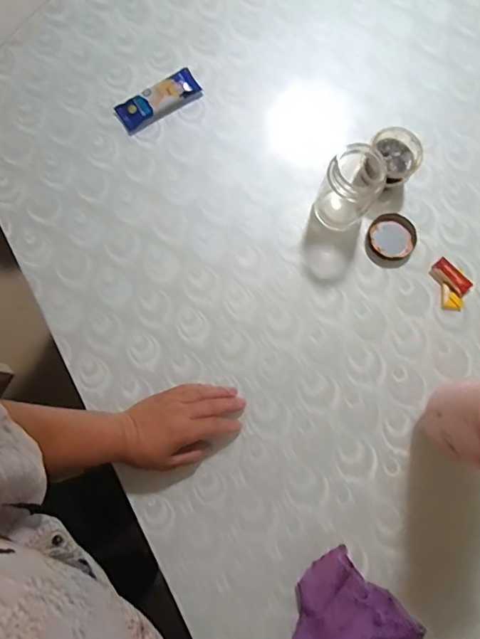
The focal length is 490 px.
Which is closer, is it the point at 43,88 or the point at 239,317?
the point at 239,317

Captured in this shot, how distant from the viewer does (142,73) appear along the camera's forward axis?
2.326 feet

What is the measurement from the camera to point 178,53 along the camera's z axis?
70.2 cm

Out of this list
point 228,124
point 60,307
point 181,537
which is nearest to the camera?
point 181,537

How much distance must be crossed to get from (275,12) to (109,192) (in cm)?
38.9

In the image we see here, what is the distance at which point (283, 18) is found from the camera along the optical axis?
2.457 feet

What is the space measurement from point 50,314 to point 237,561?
1.258 feet

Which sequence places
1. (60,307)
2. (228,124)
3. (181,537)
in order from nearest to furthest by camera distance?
(181,537) → (60,307) → (228,124)

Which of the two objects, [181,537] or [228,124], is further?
[228,124]

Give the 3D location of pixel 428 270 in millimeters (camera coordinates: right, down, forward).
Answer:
(253, -66, 660)

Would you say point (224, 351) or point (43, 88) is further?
point (43, 88)

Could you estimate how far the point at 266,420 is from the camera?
60.9 cm

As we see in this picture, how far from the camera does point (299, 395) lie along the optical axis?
0.62m

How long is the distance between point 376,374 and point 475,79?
1.579 ft

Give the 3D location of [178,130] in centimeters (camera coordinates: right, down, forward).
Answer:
(-8.7, -26.7, 69.4)

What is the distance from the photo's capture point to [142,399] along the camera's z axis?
0.60 meters

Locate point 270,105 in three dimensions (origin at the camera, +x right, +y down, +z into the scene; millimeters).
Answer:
(44, -312, 715)

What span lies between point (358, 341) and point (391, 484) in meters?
0.18

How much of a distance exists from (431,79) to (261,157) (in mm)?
291

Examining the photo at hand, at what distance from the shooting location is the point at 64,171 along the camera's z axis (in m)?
0.68

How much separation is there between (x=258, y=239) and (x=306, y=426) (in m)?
0.25

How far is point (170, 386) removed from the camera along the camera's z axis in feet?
1.99

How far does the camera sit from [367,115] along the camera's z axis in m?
0.73
